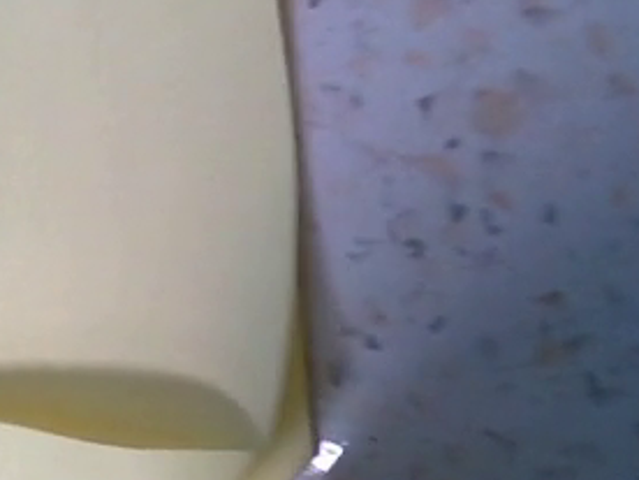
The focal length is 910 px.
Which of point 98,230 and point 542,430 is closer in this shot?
point 542,430

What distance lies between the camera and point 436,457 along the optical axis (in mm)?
84

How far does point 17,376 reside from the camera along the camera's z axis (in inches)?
4.40

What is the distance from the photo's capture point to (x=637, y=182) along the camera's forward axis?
0.071 meters

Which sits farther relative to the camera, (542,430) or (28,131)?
(28,131)

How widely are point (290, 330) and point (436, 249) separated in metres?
0.018

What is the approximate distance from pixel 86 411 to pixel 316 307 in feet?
0.116

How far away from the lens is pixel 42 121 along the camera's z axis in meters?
0.102

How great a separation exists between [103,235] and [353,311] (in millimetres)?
32

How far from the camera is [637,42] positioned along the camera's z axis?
0.228ft

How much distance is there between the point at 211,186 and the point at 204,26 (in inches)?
0.62

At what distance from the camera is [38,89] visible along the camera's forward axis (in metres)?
0.102

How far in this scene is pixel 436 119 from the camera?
79 millimetres

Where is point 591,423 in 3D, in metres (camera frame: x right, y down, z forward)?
(0.023, 0.015, 0.076)

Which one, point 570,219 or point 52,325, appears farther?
point 52,325

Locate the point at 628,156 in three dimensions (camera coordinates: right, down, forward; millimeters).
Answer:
(24, -6, 71)

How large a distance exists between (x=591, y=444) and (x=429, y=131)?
0.030 meters

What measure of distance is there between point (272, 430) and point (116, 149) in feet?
0.112

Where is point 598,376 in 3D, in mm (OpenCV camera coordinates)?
(23, 11, 75)

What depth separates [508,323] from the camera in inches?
3.09

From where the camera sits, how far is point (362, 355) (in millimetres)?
86
